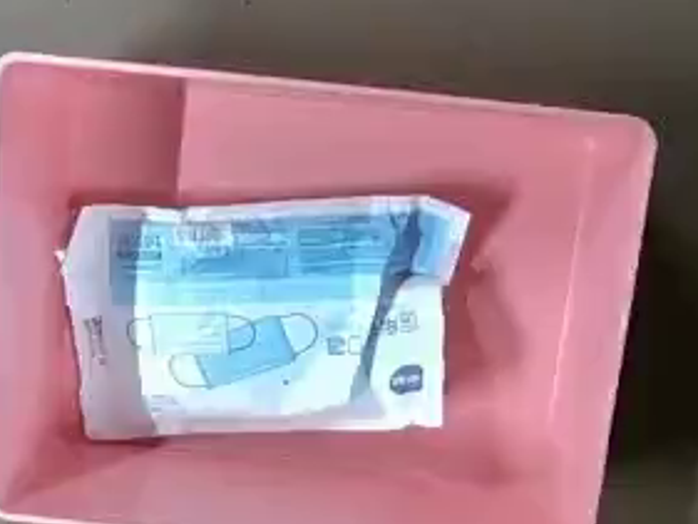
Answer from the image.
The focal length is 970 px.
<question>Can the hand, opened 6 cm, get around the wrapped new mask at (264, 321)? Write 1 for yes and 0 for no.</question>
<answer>0</answer>
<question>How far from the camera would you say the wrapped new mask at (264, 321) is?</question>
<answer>55.7 cm or so.</answer>
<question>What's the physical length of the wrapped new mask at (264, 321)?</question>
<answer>Around 22.0 cm, longest side.</answer>
